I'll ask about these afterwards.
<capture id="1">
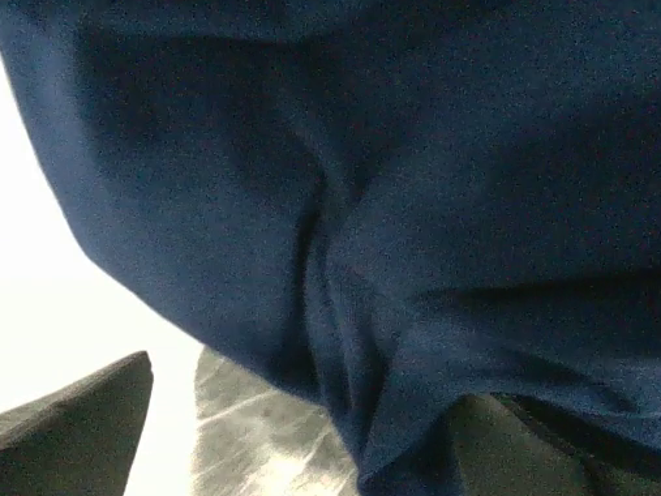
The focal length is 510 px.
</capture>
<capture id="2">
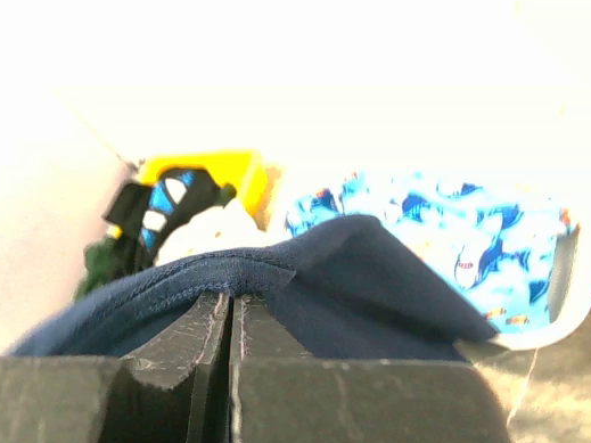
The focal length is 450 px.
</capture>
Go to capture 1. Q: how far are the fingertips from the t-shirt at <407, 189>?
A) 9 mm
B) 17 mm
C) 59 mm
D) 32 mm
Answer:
C
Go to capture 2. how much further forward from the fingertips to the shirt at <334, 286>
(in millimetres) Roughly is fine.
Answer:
12 mm.
